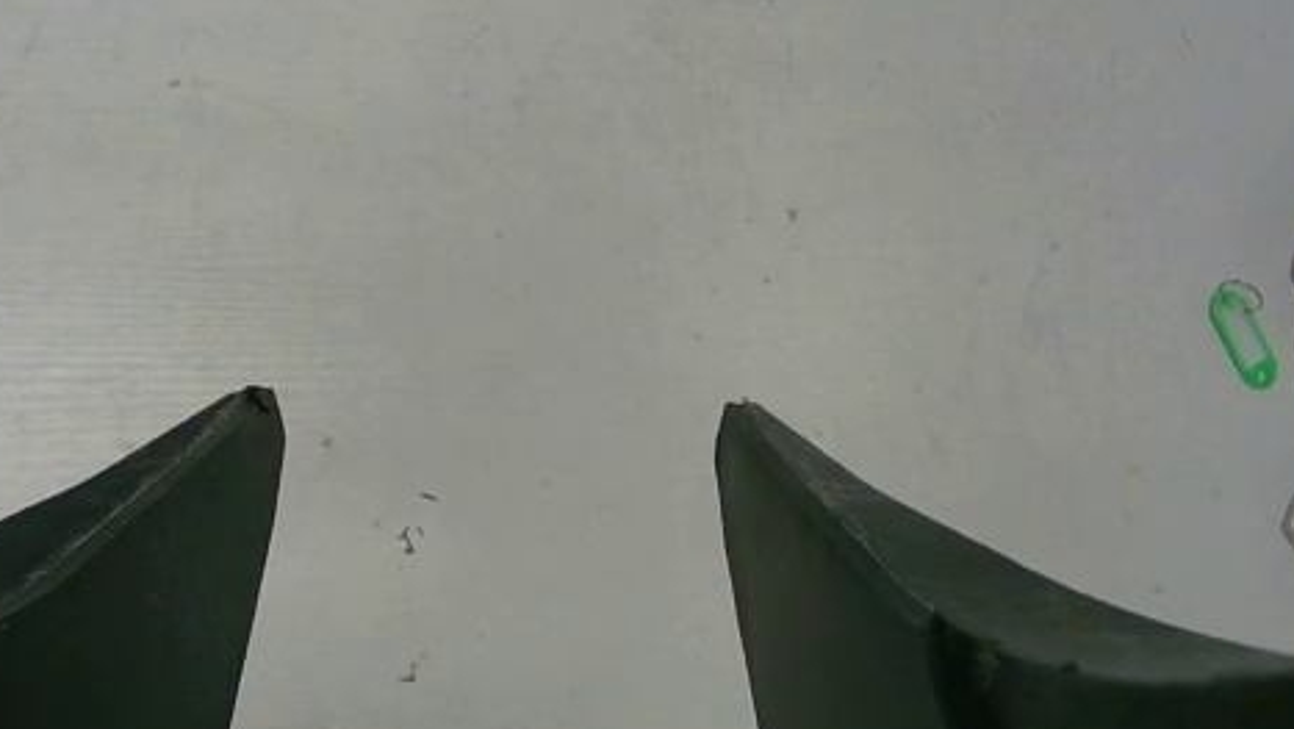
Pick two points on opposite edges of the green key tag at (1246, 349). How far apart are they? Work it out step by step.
Actual span: about 5.1 cm
Edges: (1228, 282), (1257, 389)
Span in pixels = sqrt((1257 - 1228)^2 + (389 - 282)^2) = 111 px
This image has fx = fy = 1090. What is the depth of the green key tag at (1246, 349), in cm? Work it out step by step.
Distance = focal length * actual span / span in pixels = 1090 * 5.1 / 111 = 50.1 cm
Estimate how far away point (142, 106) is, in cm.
36.9
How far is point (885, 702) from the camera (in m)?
0.078
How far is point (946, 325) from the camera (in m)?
0.451
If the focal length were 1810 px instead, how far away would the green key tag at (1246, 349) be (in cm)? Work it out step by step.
Distance = focal length * actual span / span in pixels = 1810 * 5.1 / 111 = 83.2 cm
